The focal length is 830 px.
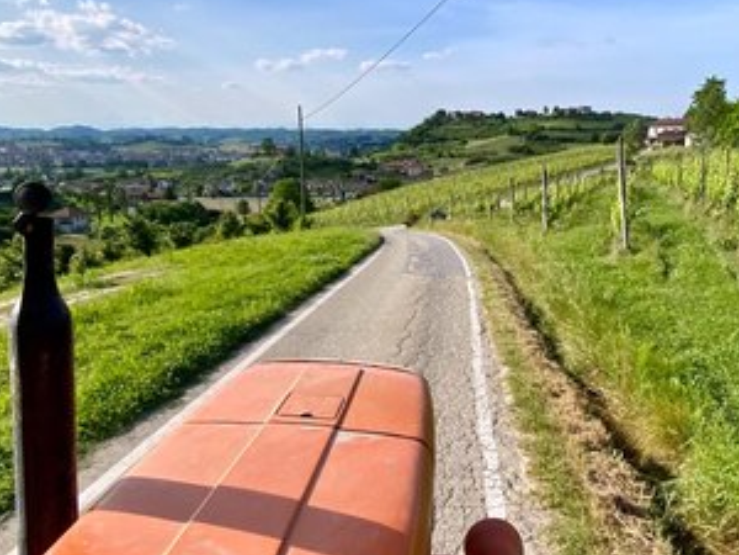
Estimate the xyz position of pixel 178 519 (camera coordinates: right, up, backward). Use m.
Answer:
(-0.46, -0.59, -2.03)

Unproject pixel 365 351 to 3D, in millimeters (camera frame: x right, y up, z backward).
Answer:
(-32, -774, -8603)

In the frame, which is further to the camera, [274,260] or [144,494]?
[274,260]

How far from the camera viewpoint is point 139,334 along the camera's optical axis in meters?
9.23

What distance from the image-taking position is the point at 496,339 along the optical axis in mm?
8997

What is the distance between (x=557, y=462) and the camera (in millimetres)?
5239

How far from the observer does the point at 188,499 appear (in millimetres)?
2136

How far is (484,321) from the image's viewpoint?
396 inches

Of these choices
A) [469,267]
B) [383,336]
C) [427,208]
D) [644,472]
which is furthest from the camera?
[427,208]

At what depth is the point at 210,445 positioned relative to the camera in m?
2.51

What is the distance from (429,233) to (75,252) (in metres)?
10.9

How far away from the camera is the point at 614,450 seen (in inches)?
218

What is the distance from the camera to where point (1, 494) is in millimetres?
4985

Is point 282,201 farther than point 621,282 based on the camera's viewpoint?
Yes

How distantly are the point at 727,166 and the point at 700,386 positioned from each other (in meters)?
12.9

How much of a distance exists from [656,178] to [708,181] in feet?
37.4

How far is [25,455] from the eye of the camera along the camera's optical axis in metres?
2.14

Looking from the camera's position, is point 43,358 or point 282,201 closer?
point 43,358

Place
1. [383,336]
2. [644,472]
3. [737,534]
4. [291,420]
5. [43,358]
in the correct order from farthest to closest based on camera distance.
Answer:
[383,336] > [644,472] > [737,534] > [291,420] > [43,358]

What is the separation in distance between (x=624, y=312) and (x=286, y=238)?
1398 cm

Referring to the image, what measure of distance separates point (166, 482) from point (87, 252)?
25417 millimetres

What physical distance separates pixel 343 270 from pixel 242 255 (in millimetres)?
3184

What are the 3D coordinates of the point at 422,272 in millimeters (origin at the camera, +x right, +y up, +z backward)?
(964, 77, -14907)
